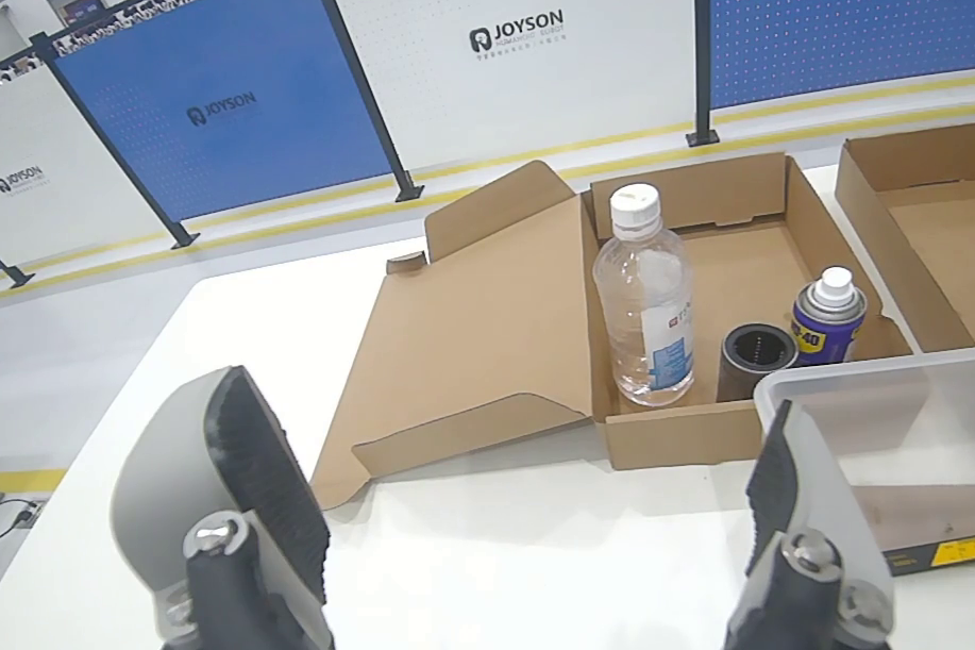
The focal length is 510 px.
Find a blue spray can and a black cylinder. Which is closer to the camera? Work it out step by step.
Blue spray can: at (828, 317), depth ≈ 33.1 cm
Black cylinder: at (750, 362), depth ≈ 37.3 cm
Depths: 33.1 < 37.3
Closer: blue spray can
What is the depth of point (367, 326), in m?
0.592
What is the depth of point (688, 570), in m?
0.339
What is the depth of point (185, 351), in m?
0.658
